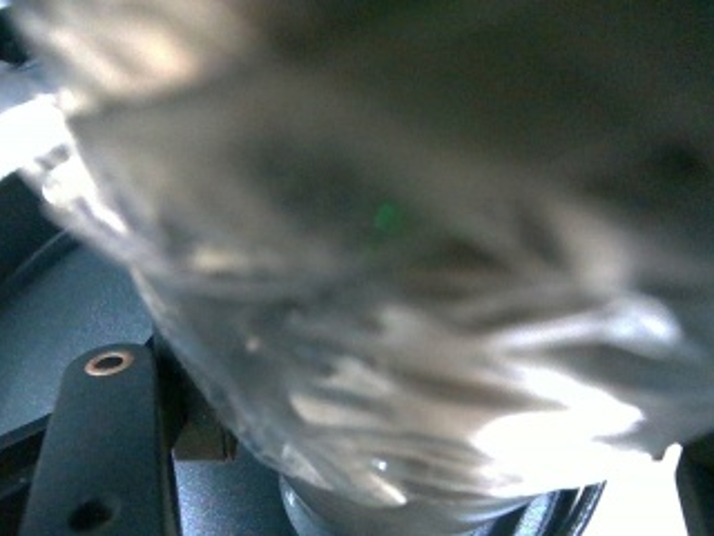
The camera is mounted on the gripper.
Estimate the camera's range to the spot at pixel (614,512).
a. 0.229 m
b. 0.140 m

b.

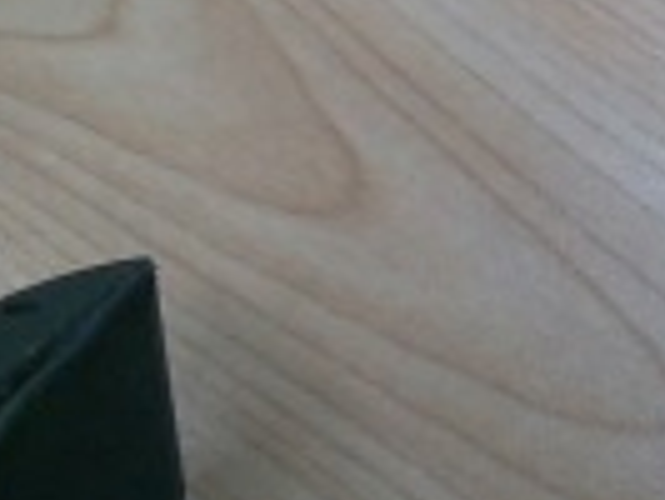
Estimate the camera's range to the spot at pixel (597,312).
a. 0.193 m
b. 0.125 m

b.

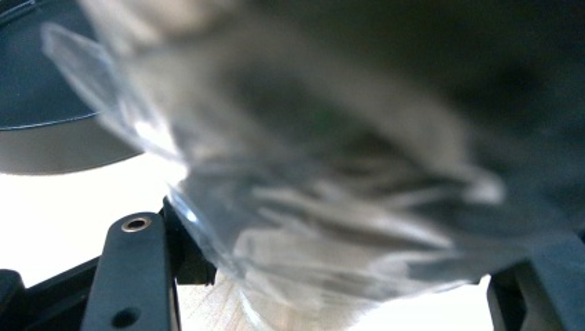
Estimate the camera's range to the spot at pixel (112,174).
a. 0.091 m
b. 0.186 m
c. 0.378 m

b.

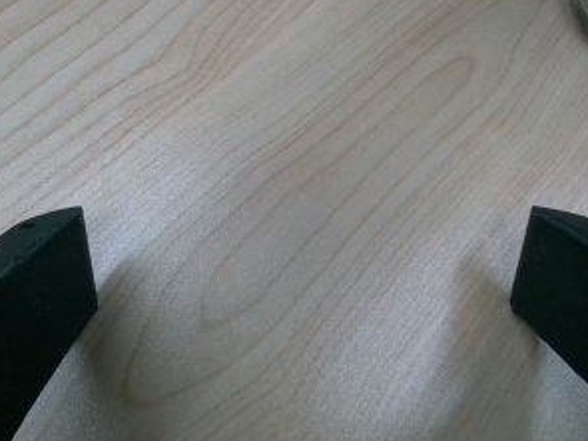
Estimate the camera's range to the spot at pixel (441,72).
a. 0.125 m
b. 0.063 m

a.

